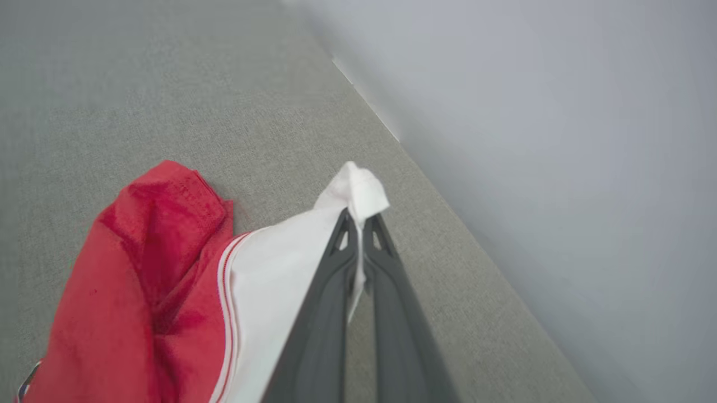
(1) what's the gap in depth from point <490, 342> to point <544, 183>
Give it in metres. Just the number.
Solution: 0.095
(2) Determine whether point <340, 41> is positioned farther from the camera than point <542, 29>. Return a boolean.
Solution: True
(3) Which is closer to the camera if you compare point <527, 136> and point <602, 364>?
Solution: point <527, 136>
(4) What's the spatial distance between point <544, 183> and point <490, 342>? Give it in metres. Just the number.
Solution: 0.220
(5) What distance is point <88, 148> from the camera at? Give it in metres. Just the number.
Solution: 0.256
